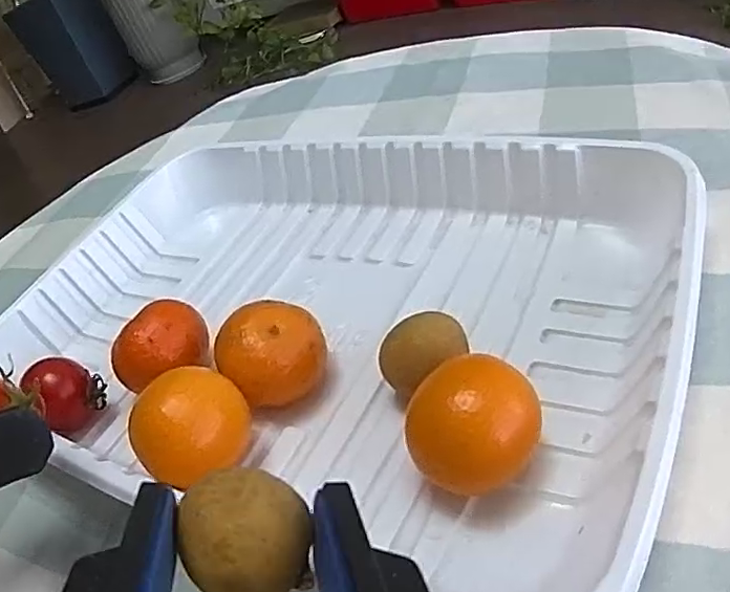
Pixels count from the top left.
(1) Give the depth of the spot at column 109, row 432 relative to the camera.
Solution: Around 23.4 cm.
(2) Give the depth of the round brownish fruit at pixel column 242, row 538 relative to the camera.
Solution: Around 10.6 cm.
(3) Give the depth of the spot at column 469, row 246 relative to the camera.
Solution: Around 26.5 cm.
